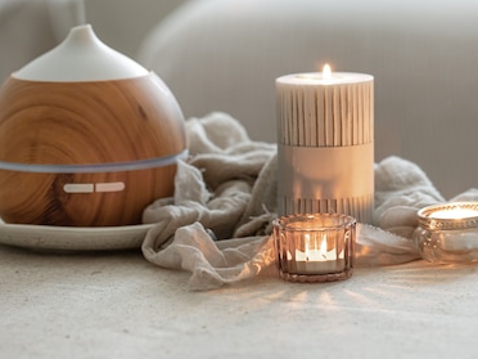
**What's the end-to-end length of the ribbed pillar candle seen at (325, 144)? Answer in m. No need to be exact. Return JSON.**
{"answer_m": 0.1}

